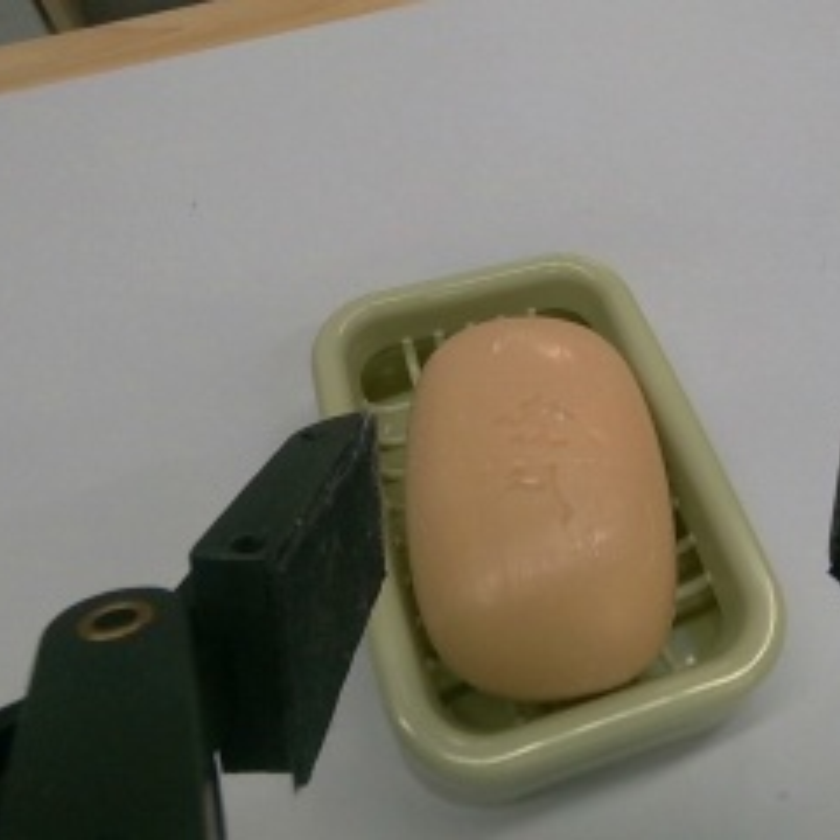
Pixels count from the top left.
Query: Is the measured width of the soap bar above 2.7 centimetres? (yes/no)
Result: yes
Query: Toward the soap bar, does the soap dish at column 495, row 747 need to move up or down in the image?
Result: up
